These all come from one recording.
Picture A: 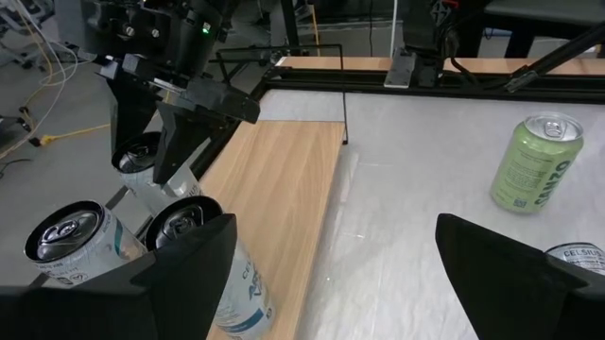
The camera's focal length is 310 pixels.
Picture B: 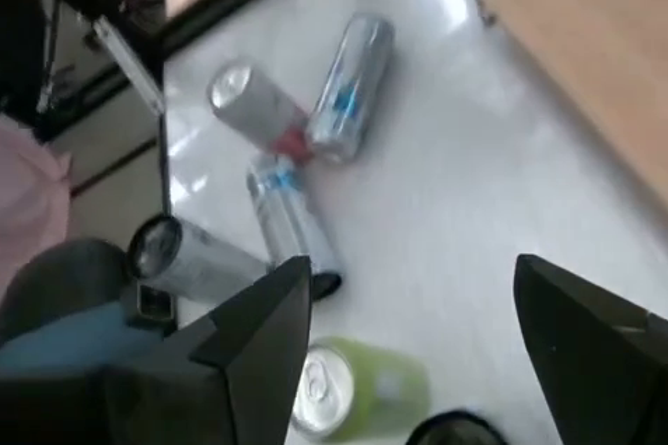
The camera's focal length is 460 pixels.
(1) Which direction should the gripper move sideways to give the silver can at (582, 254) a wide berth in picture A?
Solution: left
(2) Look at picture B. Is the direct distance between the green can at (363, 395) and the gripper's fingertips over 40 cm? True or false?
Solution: false
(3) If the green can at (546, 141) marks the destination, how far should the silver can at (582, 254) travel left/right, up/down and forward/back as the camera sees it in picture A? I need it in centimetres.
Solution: left by 1.2, then up by 11.4, then forward by 2.9
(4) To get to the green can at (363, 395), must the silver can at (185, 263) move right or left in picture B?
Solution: right
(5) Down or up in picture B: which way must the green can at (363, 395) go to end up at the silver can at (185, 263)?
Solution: up
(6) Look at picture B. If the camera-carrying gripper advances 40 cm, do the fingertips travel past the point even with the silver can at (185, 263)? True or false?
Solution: true
